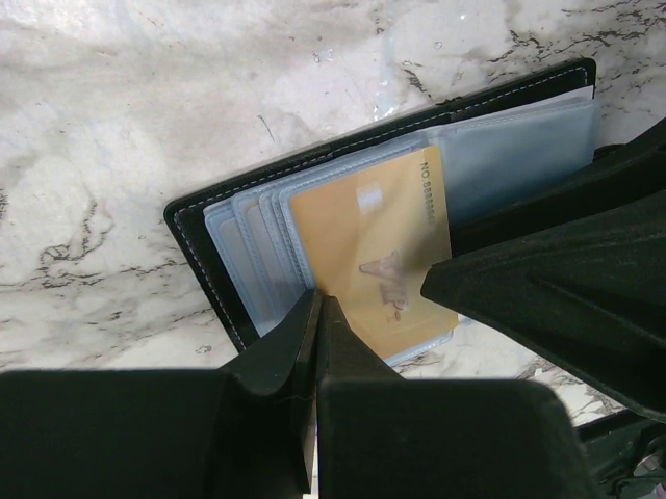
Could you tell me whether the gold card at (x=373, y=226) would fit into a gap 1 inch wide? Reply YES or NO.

NO

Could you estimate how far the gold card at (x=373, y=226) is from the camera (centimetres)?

14.5

